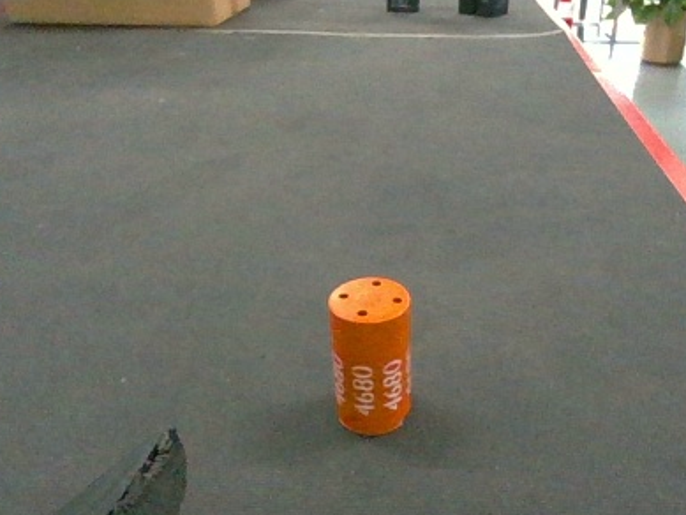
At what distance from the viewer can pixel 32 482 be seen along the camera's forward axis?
15.26 inches

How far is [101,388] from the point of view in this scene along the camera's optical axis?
45.4 cm

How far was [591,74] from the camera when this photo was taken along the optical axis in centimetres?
110.1

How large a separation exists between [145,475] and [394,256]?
0.514 m

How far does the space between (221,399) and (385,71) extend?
82.1cm

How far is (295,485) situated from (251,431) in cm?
5.2

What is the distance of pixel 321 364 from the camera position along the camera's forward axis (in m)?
0.464

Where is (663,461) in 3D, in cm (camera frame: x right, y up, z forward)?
(17.6, -11.2, 37.0)

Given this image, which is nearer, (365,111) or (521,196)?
(521,196)

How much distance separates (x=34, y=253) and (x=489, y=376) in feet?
1.330

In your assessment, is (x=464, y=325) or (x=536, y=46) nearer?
(x=464, y=325)

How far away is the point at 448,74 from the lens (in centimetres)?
112.5

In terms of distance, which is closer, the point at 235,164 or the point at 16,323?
the point at 16,323

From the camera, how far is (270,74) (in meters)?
1.150

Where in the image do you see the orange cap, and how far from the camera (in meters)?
[371,357], 0.375 meters

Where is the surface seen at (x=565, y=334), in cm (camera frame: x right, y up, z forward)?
(15.6, -5.4, 48.4)

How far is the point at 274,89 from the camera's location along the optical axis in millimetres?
1075

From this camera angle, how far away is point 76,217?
686 mm
